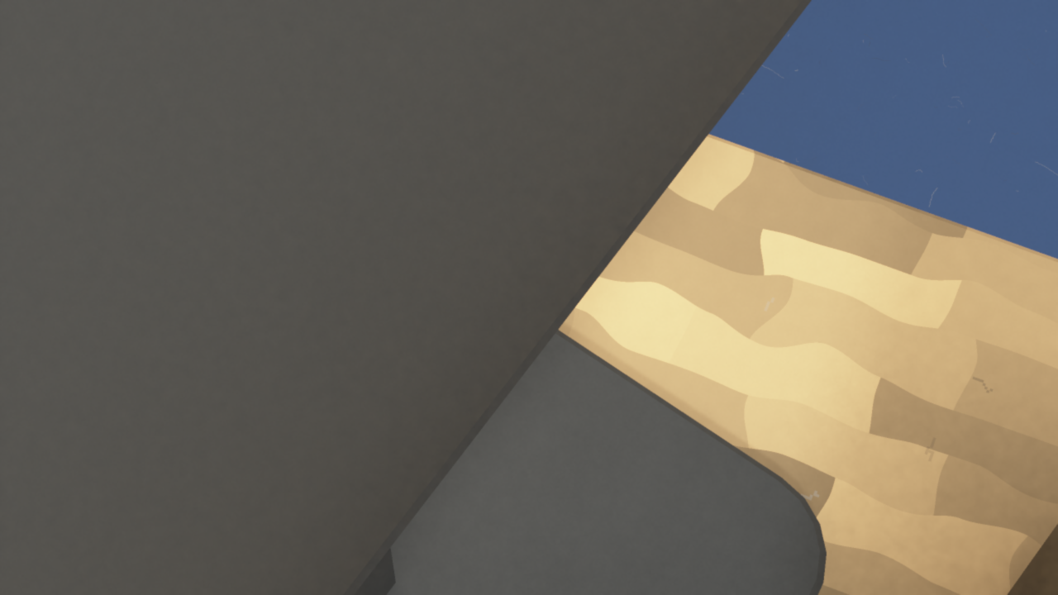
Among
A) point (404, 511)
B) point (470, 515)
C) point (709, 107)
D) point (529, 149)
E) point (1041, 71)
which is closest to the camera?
point (529, 149)

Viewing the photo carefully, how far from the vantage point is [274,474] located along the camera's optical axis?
1.352ft

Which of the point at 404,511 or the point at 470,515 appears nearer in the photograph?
the point at 404,511

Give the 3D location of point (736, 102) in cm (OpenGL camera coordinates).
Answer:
(12.3, 11.6, -138.6)

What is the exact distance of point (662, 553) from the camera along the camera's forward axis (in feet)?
1.98

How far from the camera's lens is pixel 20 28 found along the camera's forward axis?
0.24m

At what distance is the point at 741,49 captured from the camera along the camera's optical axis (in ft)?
1.78

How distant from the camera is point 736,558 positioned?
1.974 ft

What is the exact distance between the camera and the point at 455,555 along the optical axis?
23.67 inches

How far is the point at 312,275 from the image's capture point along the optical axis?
1.208ft

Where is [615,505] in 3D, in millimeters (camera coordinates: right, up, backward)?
(23, -54, -607)

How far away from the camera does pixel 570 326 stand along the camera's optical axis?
0.64 m

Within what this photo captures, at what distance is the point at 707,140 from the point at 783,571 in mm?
131

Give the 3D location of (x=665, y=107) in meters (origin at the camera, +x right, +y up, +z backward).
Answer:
(0.030, 0.042, -0.510)

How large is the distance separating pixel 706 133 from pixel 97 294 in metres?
0.29

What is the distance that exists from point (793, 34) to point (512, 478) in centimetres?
83.7

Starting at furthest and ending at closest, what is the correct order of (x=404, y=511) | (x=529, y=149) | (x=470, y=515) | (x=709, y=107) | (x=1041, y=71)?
(x=1041, y=71) > (x=470, y=515) > (x=709, y=107) > (x=404, y=511) > (x=529, y=149)

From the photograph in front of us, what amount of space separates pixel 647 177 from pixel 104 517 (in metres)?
0.21

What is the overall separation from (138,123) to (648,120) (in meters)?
0.24

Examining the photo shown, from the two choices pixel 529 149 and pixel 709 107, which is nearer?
pixel 529 149

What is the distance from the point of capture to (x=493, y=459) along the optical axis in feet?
2.01

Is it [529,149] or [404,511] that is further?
[404,511]

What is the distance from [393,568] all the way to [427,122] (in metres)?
0.23
